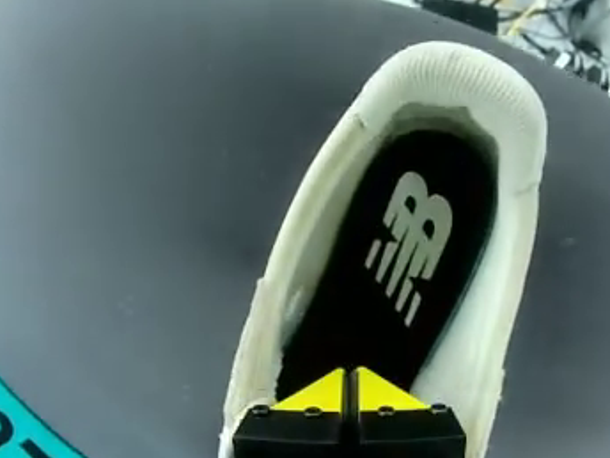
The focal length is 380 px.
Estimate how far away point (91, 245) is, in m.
0.204
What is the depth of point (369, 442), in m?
0.074
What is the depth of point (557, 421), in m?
0.189
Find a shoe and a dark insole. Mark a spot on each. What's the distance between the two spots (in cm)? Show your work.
Shoe: pixel (394, 277), depth ≈ 14.9 cm
Dark insole: pixel (414, 229), depth ≈ 14.8 cm
Gap across the image ≈ 2.1 cm
Depth gap = 14.9 - 14.8 = 0.1 cm
Straight-line distance = sqrt(gap across the image^2 + depth gap^2) = sqrt(2.1^2 + 0.1^2) = 2.1 cm
